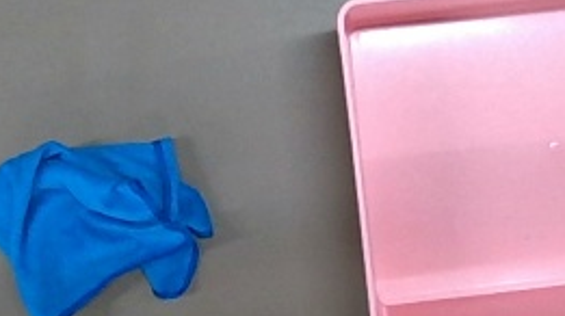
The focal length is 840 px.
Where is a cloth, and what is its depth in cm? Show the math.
Position in the image: (79, 219)
Edges: (3, 250), (199, 195)
Span in the image = √((199 − 3)² + (250 − 195)²) = 204 px
Physical span ≈ 15.0 cm
Depth = focal length × physical span / span in the image = 840 × 15.0 / 204 = 61.8 cm
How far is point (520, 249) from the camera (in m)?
0.664
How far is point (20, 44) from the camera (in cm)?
63.6
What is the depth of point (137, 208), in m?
0.620
